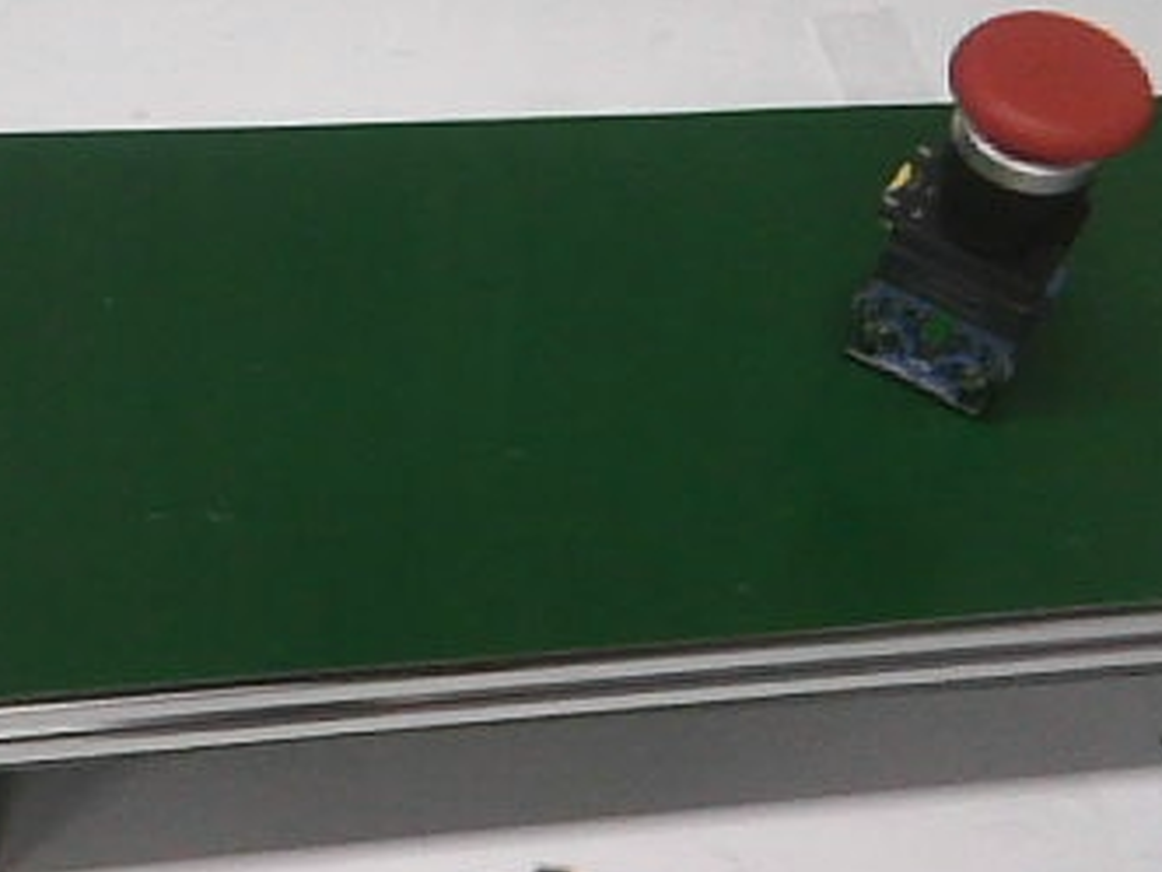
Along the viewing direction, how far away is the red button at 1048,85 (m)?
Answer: 0.313 m
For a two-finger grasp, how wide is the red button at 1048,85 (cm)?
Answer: 3.6 cm
